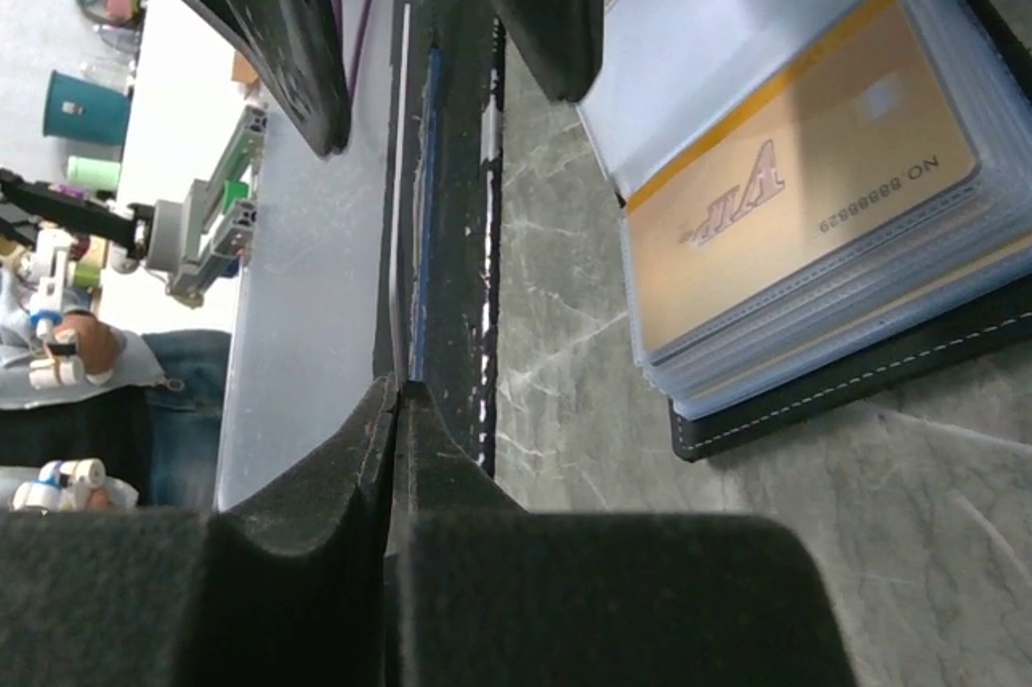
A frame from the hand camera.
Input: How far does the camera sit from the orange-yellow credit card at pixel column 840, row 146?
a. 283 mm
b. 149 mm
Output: b
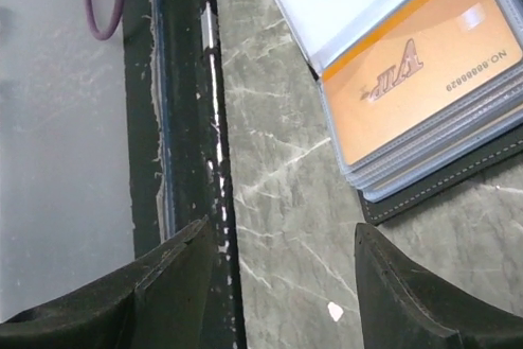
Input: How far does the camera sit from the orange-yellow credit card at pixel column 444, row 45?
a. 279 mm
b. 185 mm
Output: b
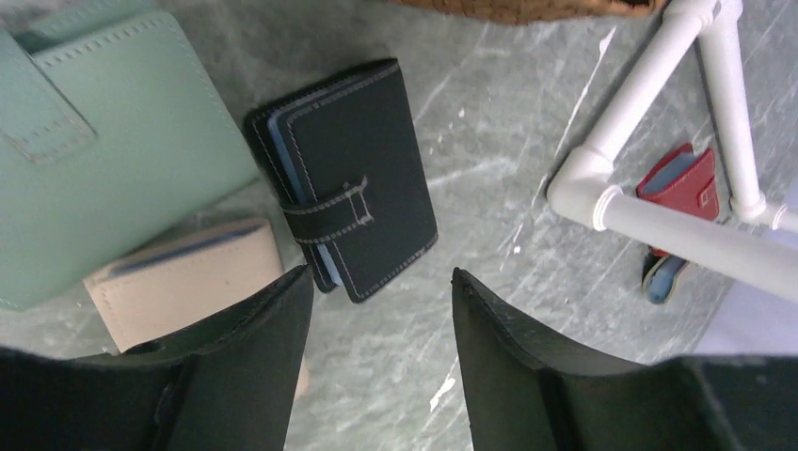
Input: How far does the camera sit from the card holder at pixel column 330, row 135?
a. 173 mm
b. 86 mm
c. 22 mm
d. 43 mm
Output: a
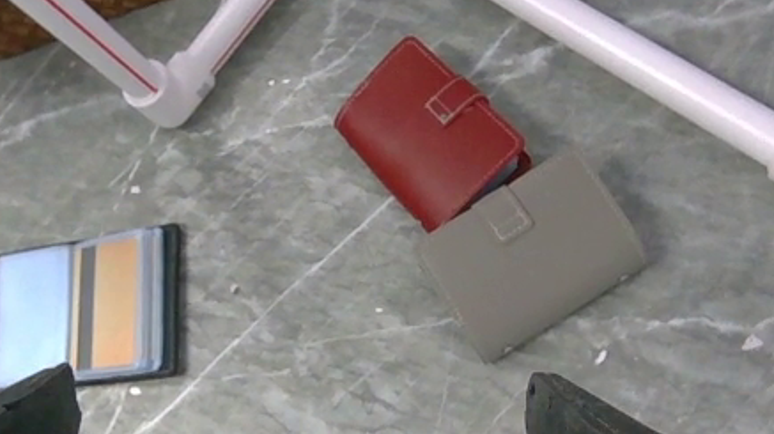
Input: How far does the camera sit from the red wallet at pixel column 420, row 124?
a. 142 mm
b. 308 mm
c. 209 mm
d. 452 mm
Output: d
